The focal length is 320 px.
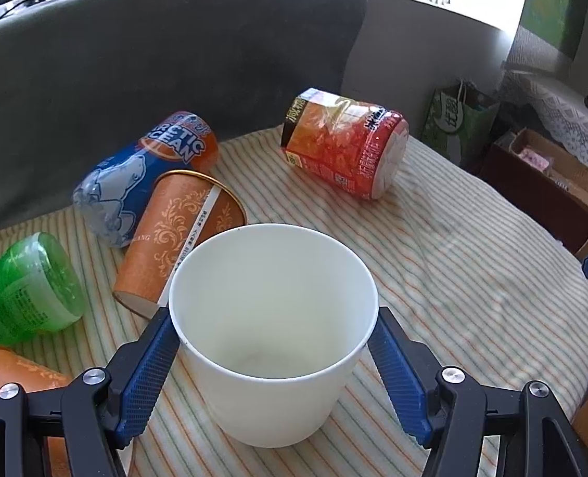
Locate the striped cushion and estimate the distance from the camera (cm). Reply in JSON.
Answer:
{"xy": [462, 278], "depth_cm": 23.8}

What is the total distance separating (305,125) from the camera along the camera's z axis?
0.264 meters

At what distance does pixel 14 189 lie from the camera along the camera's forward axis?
0.801ft

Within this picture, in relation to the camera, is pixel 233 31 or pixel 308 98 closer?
pixel 308 98

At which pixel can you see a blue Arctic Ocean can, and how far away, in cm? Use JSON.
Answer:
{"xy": [144, 173], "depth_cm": 21.4}

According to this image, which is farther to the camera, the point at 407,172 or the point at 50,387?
the point at 407,172

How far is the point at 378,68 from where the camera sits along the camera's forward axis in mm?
477

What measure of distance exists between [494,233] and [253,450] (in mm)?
278

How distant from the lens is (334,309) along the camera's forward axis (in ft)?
0.447

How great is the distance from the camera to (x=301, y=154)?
28.0 centimetres

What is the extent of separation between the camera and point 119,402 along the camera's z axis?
0.063 metres

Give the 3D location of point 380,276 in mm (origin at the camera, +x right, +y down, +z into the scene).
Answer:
(65, 28, 235)

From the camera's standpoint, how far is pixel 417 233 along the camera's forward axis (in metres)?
0.268

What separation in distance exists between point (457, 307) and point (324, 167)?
15.9 cm

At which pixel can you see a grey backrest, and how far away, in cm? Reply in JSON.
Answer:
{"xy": [123, 54], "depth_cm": 24.8}

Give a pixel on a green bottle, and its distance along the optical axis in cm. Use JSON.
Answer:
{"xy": [3, 298], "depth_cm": 12.7}

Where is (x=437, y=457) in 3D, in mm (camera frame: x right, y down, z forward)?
(31, 46, 50)

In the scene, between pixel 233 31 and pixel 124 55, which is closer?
pixel 124 55

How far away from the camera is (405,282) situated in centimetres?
23.3

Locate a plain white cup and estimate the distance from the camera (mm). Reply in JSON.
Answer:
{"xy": [272, 339], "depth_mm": 161}

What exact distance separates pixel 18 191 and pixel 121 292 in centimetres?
23.5

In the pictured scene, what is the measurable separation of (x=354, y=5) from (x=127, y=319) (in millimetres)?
459

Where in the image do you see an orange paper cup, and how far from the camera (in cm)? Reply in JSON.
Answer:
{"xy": [175, 235], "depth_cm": 17.2}
